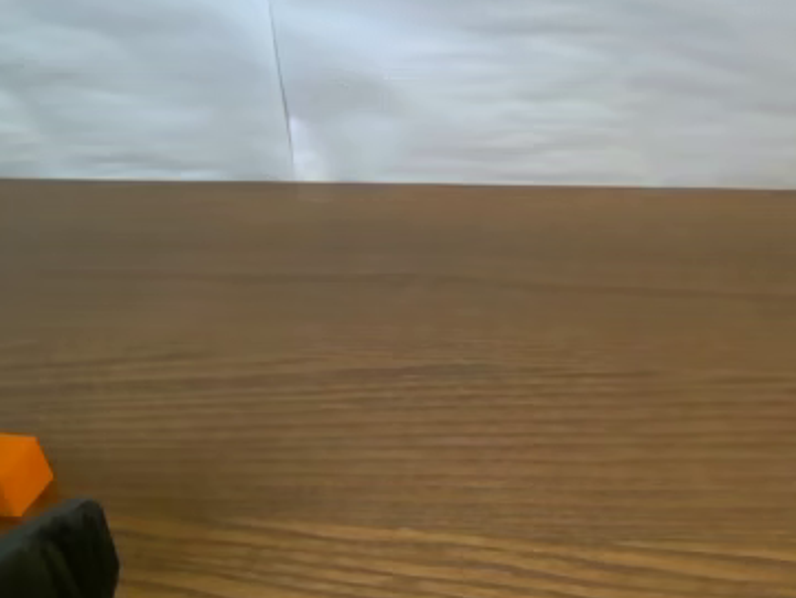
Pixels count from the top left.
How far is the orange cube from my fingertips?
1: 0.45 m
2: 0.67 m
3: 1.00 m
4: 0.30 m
4
